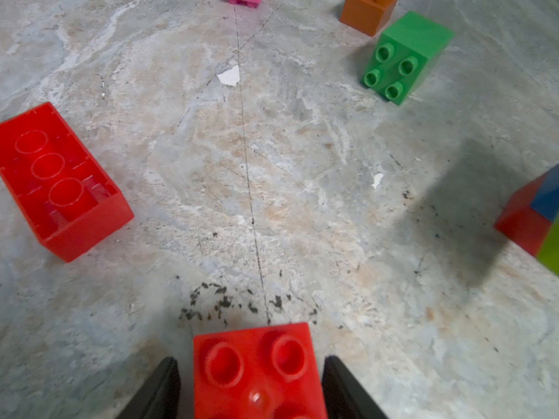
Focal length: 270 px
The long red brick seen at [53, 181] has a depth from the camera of 4.1 in.
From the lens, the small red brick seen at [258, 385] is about 2.6 in away.
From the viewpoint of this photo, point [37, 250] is 4.1 in away.
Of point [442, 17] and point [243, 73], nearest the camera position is point [243, 73].
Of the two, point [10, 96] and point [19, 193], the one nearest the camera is point [19, 193].
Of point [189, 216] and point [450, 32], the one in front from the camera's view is point [189, 216].
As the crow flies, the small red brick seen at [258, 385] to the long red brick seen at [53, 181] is 4.3 in.
